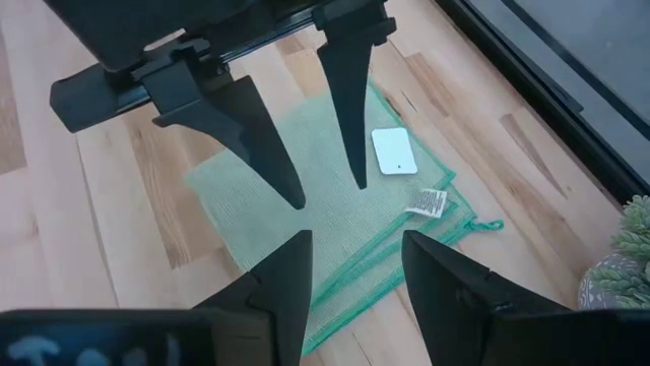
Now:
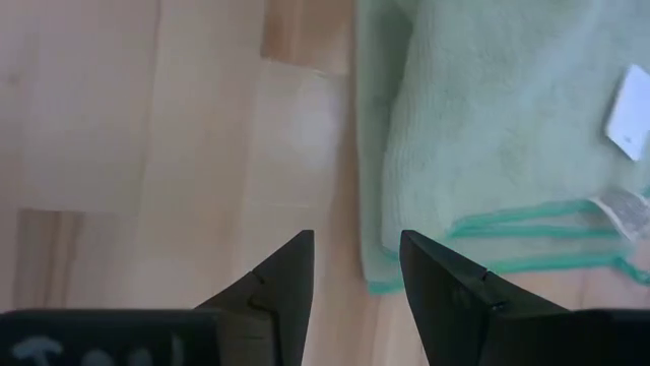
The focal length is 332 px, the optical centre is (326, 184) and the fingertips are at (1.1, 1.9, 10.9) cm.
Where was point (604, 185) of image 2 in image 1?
[410, 196]
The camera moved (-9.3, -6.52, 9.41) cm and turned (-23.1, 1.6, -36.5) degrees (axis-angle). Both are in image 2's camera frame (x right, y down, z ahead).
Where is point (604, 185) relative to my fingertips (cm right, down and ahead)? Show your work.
Match in image 1: (410, 196)
Lens distortion: small
Corrected for the turn = (410, 196) rotated by (23.1, -1.6, 36.5) degrees = (422, 115)
Parallax in x = 422 - 604 = -182 px
Pixels from centre = 422 - 326 = 96 px
Depth = (focal length * move right - pixels from centre * move ahead) / parallax = (332 * (-9.3) - 96 * 9.41) / (-182) = (-3087.6 - 903.36) / (-182) = -3990.96 / (-182) = 21.9 cm
Right of the camera ≈ 18.7 cm
Down from the camera ≈ 0.0 cm
Offset = (right, down, depth) - fingertips = (18.7, 0.0, 21.9) - (1.1, 1.9, 10.9) = (17.6, -1.9, 11.0) cm
Is that point where the fingertips would close? no
